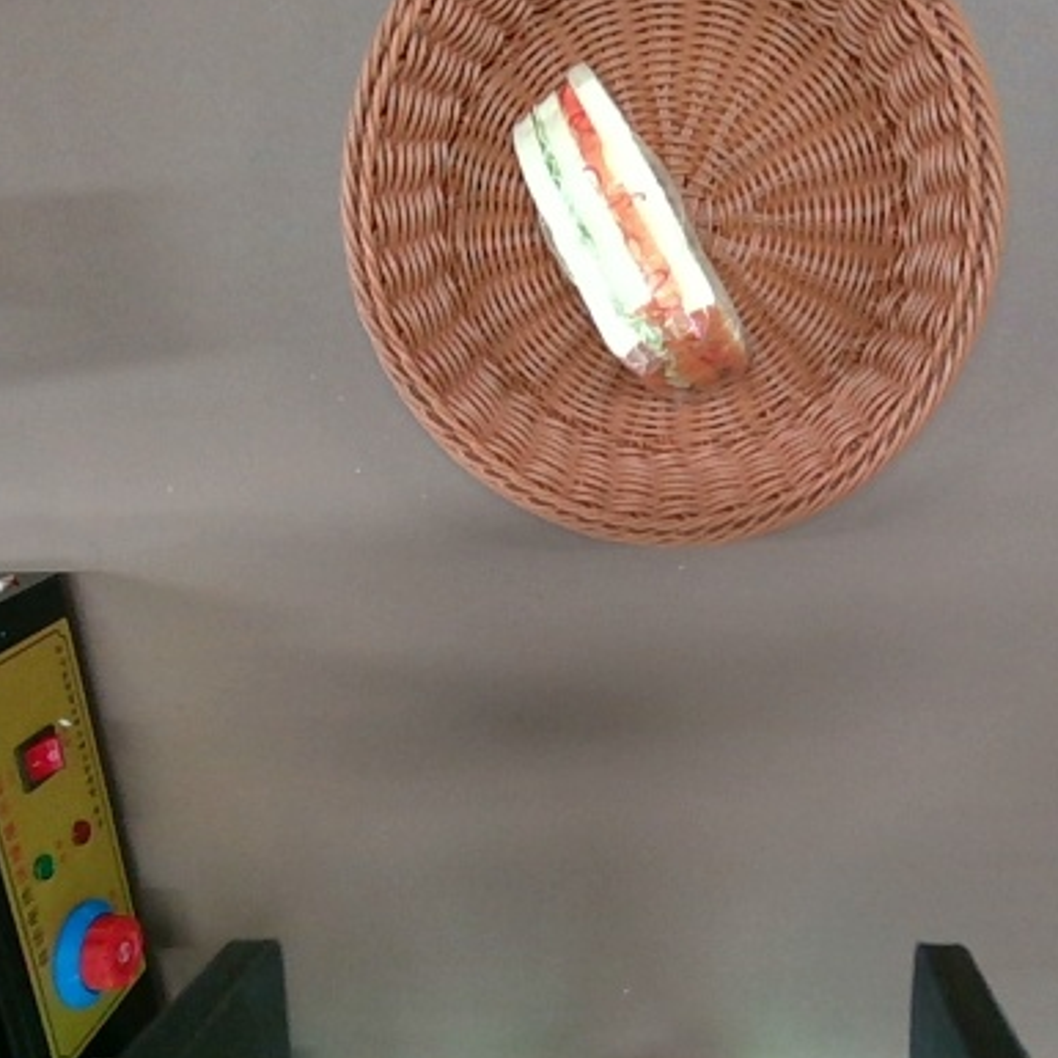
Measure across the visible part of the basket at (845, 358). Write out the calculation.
Real span ≈ 29.1 cm
Opposite edges: (344, 244), (1001, 244)
Span in the image = 1001 - 344 = 657 px
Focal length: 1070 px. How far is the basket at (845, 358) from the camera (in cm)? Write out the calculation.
Distance from the camera = focal length * real span / span in the image = 1070 * 29.1 / 657 = 47.4 cm
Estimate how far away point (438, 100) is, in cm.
48.5
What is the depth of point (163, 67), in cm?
50.5
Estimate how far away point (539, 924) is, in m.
0.658
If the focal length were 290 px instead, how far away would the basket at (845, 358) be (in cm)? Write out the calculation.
Distance from the camera = focal length * real span / span in the image = 290 * 29.1 / 657 = 12.8 cm
